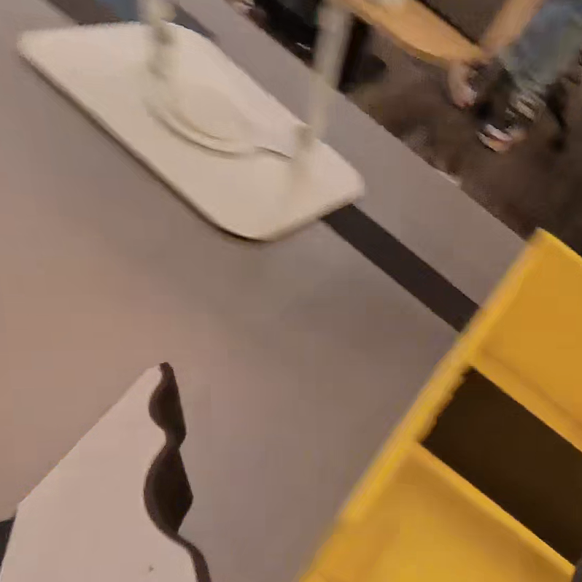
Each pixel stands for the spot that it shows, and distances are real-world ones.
Q: distance between the spot at 506,72 and the spot at 65,230?
A: 241.8 centimeters
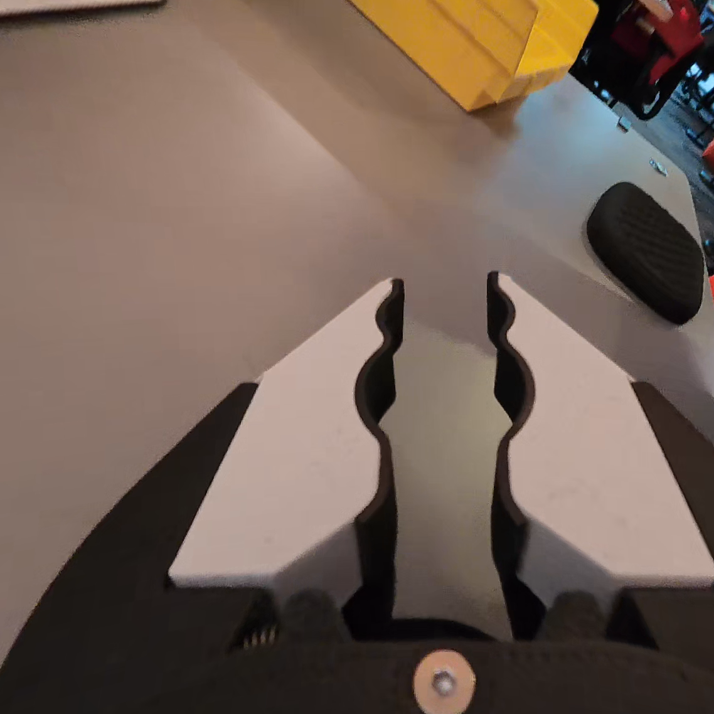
Q: distance between the spot at 249,143 and the spot at 681,52?
A: 242.9 centimeters
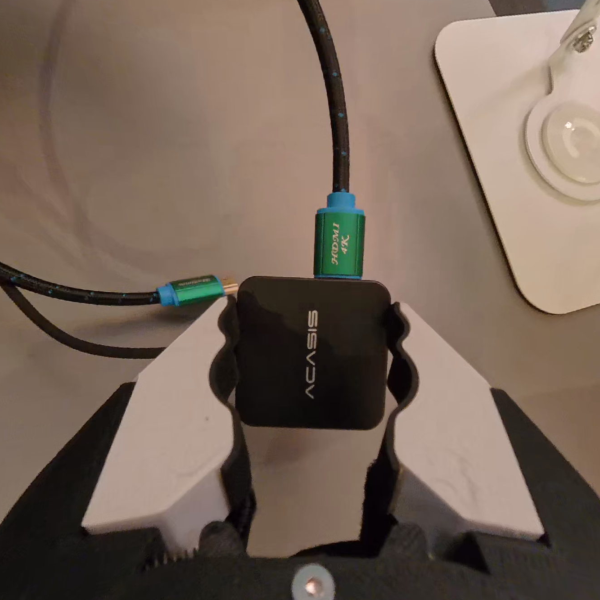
Q: distance between the spot at 27,179 and the spot at 305,303?
A: 18.9 centimeters
